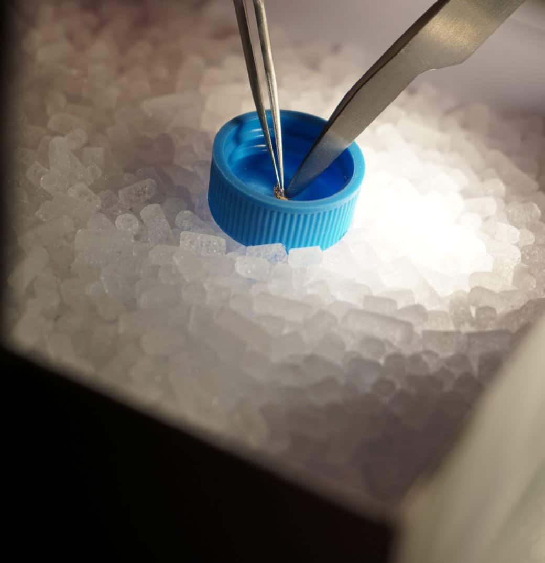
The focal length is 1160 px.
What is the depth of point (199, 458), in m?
0.210
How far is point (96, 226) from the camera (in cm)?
25.2
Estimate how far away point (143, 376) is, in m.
0.220
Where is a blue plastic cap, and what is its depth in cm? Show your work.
Location: (257, 185)
Opposite edges: (211, 163), (353, 209)
Span in pixels = sqrt((353 - 211)^2 + (209 - 163)^2) = 149 px
True span: about 3.3 cm
Depth = focal length * true span / span in pixels = 1160 * 3.3 / 149 = 25.7 cm
